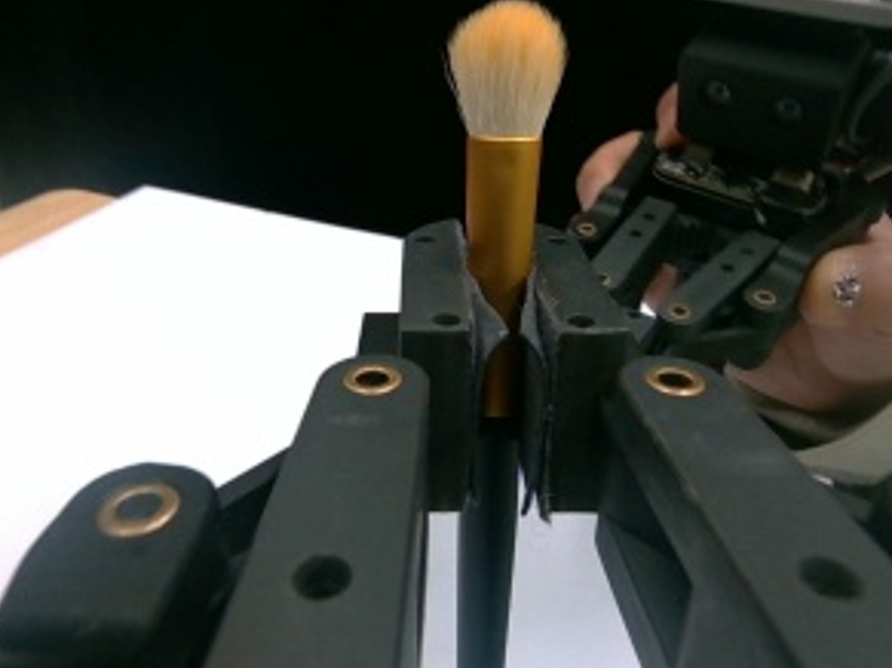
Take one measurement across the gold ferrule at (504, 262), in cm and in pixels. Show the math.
Actual size ≈ 4.1 cm
Opposite edges: (504, 139), (504, 415)
Size in pixels = 415 - 139 = 276 px
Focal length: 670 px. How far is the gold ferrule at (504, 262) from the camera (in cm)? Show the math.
Depth = focal length · actual size / size in pixels = 670 · 4.1 / 276 = 10.0 cm
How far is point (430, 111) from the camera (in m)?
1.072
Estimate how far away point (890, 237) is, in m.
0.197
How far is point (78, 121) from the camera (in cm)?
134.7
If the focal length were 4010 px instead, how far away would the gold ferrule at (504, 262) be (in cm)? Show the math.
Depth = focal length · actual size / size in pixels = 4010 · 4.1 / 276 = 59.6 cm
